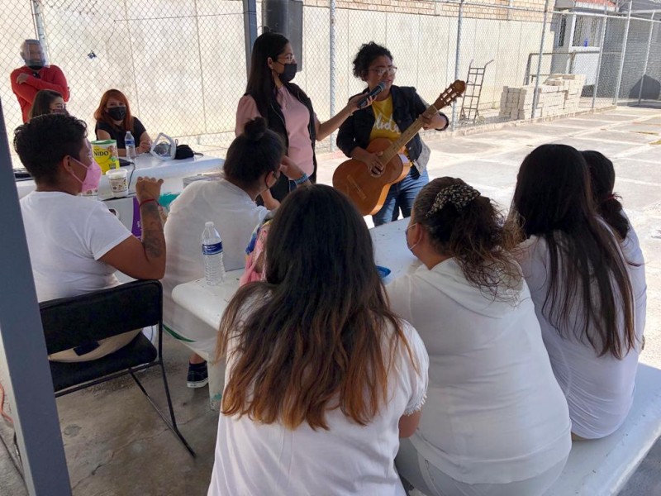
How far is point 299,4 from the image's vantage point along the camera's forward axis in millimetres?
4707

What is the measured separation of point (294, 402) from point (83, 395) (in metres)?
2.02

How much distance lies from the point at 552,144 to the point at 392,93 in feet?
5.97

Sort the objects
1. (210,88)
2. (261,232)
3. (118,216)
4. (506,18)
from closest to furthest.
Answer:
(261,232) → (118,216) → (210,88) → (506,18)

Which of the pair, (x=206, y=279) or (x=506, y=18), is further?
(x=506, y=18)

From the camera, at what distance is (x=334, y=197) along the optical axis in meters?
1.06

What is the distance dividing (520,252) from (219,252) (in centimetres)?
103

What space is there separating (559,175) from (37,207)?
1.67m

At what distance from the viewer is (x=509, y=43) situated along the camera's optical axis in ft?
48.1

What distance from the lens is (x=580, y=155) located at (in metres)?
1.66

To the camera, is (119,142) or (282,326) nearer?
(282,326)

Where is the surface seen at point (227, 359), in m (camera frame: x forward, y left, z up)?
(1.15, 0.22, -0.24)

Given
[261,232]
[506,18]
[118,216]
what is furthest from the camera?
[506,18]

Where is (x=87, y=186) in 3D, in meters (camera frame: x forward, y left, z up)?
(2.13, 0.96, 0.24)

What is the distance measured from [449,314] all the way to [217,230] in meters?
1.14

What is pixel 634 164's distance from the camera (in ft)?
26.7

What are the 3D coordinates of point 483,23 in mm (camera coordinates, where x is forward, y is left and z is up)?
(13570, -3854, 5640)

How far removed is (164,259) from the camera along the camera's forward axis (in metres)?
1.99

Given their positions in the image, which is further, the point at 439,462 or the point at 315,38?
the point at 315,38

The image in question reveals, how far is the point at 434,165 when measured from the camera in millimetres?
8211

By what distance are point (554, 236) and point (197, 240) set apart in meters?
1.32

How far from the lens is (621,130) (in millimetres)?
11828

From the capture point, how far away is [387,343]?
3.39 ft
